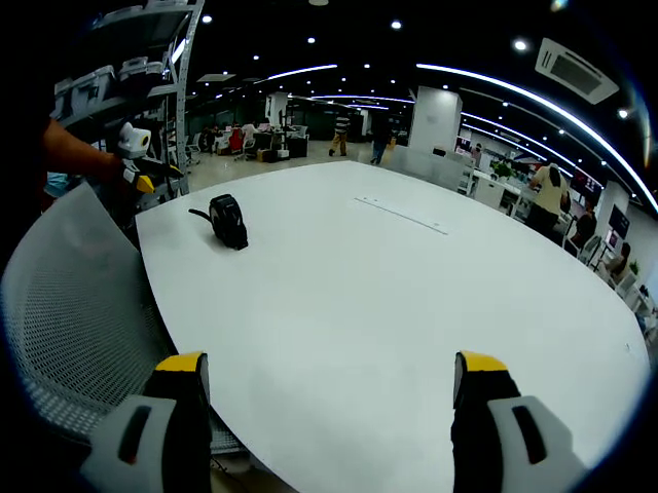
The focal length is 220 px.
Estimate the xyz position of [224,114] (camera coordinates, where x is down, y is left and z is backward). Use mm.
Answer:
(-4241, 3317, -5012)

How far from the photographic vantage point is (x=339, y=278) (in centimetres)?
33.4

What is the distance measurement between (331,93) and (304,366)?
22.482ft

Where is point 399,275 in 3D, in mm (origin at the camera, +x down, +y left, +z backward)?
(38, -111, -352)

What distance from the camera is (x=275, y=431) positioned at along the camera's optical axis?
0.467 ft

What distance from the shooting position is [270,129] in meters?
4.504

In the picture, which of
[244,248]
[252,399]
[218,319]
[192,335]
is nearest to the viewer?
[252,399]

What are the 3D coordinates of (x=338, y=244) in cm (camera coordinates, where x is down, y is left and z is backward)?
(-1.6, -1.0, -41.8)

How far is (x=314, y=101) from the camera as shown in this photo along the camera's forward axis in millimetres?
5036

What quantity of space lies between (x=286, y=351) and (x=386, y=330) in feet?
0.411

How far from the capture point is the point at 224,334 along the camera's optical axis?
22.5 centimetres

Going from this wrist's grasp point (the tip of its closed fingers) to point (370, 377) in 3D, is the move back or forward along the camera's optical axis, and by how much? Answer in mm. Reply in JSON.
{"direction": "forward", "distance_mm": 76}

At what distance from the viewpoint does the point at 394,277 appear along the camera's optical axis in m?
0.347

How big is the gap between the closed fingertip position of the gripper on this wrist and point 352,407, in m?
0.100

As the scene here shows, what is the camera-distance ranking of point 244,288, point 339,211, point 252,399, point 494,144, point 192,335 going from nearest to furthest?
1. point 252,399
2. point 192,335
3. point 244,288
4. point 339,211
5. point 494,144

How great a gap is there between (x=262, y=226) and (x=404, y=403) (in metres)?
0.417

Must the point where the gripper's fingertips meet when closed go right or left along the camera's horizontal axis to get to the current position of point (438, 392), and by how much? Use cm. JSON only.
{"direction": "right", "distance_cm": 11.1}

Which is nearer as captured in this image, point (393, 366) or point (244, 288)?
point (393, 366)

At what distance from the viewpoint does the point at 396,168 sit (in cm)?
127.0

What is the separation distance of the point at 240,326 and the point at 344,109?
21.308 feet

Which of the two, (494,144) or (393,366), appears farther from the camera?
(494,144)

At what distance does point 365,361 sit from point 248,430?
0.480ft

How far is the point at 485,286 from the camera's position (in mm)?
346

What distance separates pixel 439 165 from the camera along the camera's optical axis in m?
1.098

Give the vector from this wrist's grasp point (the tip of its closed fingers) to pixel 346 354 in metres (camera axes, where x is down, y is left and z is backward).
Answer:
(0.052, -0.011, -0.099)

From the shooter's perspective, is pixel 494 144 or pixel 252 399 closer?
pixel 252 399

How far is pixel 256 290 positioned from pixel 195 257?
156 mm
